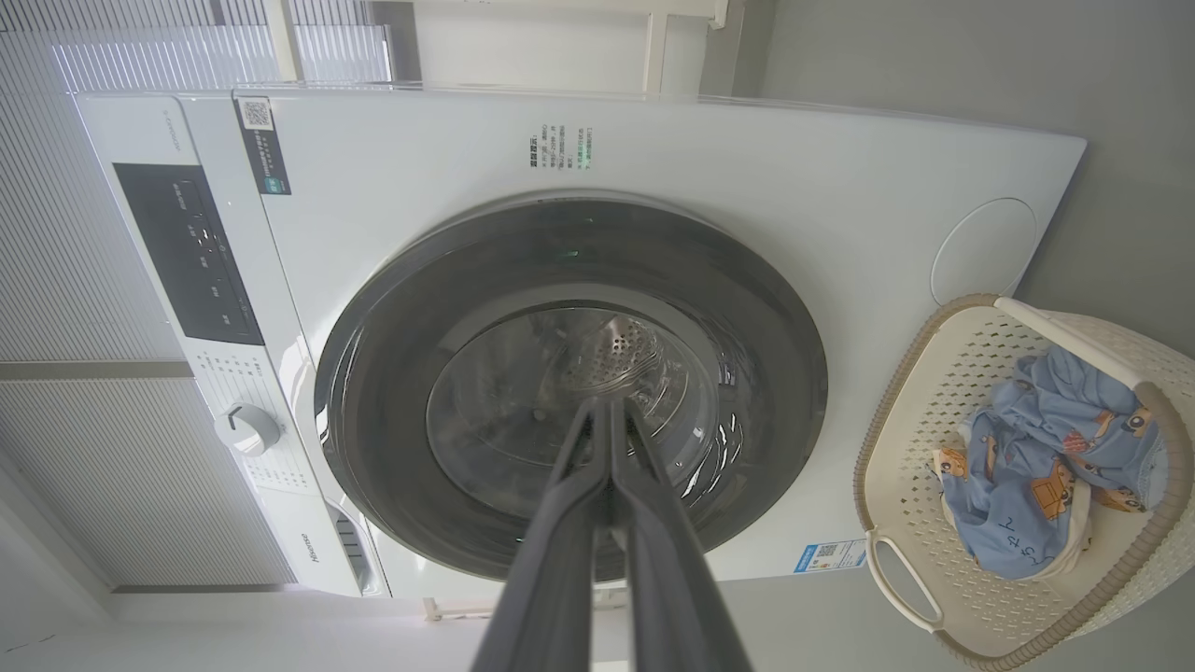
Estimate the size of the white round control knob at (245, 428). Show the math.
Real span ≈ 5.3 cm
Edges: (229, 409), (264, 450)
Span in the image = sqrt((264 - 229)^2 + (450 - 409)^2) = 54 px
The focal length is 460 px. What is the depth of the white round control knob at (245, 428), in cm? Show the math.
Distance from the camera = focal length * real span / span in the image = 460 * 5.3 / 54 = 45.1 cm
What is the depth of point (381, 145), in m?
0.333
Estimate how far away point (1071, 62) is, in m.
0.408
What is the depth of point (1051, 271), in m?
0.441
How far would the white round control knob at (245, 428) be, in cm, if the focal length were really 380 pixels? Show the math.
Distance from the camera = focal length * real span / span in the image = 380 * 5.3 / 54 = 37.3 cm
